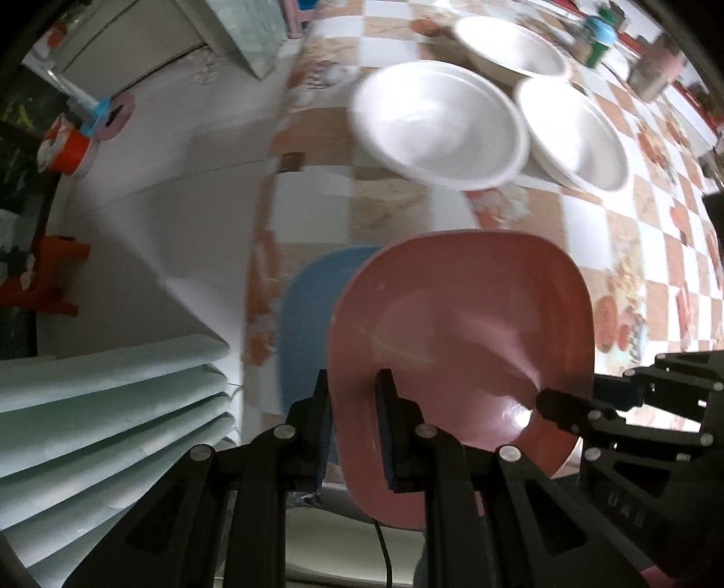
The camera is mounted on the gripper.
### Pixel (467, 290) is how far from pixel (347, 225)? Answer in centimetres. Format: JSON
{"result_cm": 9.9}

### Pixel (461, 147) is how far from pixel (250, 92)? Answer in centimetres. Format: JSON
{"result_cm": 110.3}

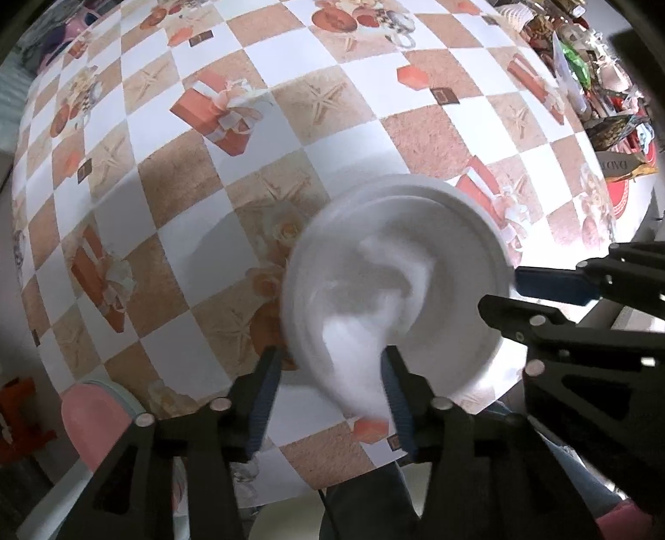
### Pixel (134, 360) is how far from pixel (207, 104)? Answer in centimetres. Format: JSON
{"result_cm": 22.2}

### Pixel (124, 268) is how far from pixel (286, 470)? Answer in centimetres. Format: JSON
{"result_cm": 21.9}

